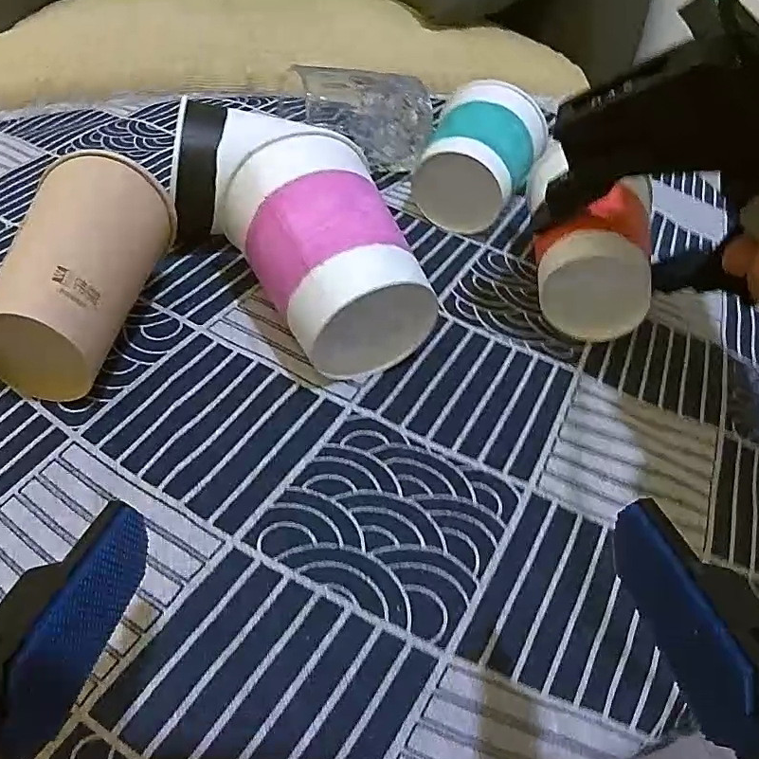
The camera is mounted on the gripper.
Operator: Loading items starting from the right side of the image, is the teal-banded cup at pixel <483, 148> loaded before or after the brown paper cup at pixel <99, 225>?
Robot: before
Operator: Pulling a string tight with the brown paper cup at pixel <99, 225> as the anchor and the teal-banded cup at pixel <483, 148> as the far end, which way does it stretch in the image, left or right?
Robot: right
